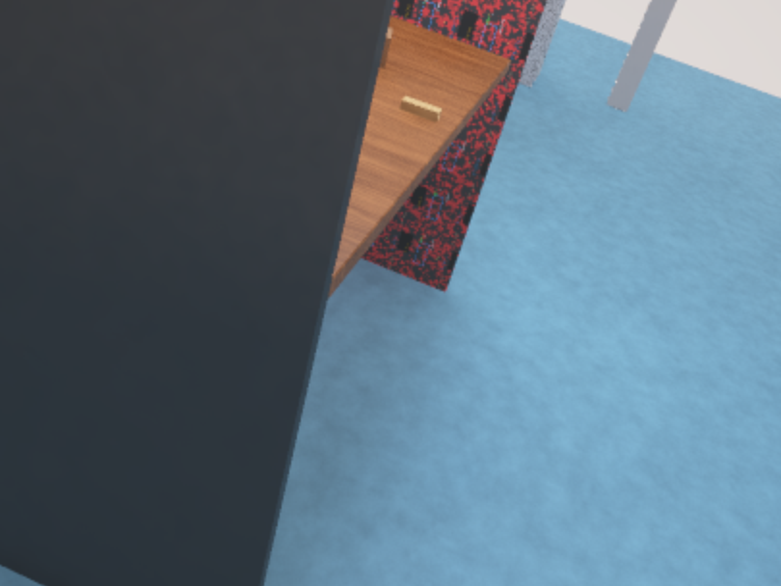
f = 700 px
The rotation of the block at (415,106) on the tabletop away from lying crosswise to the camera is 18 degrees.
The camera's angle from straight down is 53 degrees.
